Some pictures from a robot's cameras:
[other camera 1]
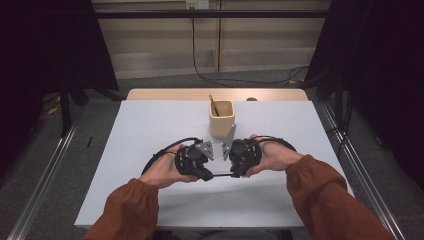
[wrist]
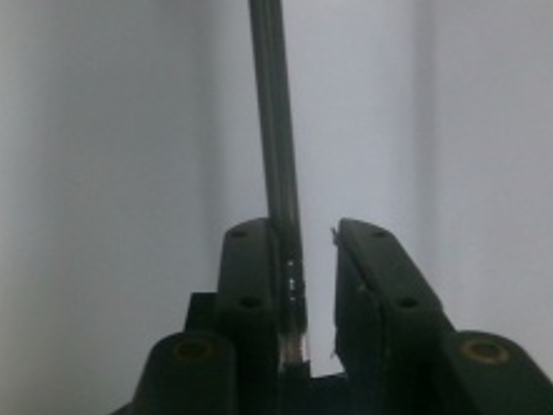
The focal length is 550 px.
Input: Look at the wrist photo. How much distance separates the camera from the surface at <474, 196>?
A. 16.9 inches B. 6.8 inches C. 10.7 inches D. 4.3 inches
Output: B
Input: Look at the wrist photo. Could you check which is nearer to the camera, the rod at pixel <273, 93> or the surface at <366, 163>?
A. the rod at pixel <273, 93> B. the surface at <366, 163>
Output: A
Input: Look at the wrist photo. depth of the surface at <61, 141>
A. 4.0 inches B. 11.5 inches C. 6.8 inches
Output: C
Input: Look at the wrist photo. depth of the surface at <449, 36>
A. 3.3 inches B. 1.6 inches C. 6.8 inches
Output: C
